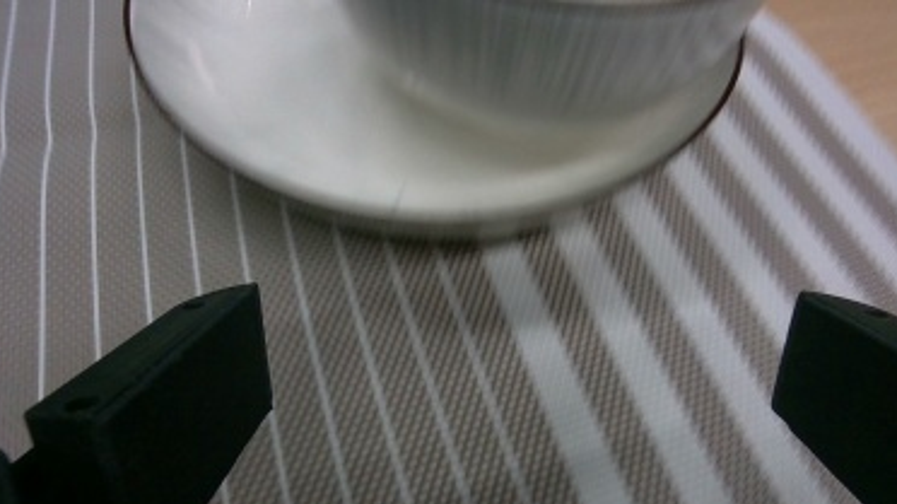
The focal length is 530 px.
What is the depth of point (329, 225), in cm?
15.1
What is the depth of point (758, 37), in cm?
20.4
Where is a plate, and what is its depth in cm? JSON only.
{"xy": [326, 157], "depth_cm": 15.6}
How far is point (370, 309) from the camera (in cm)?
13.9
